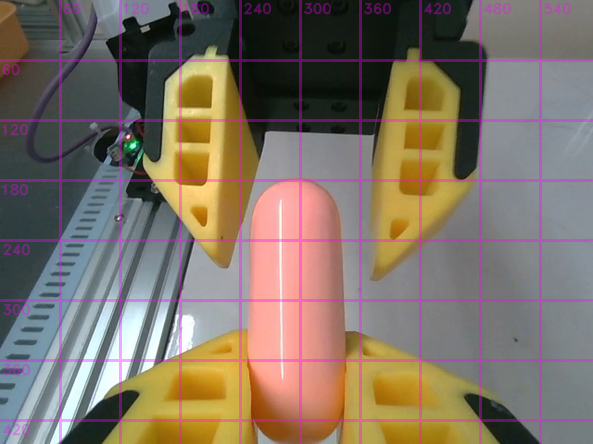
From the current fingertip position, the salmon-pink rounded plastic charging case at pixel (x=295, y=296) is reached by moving 1 mm to the left, 26 mm up and 10 mm back.
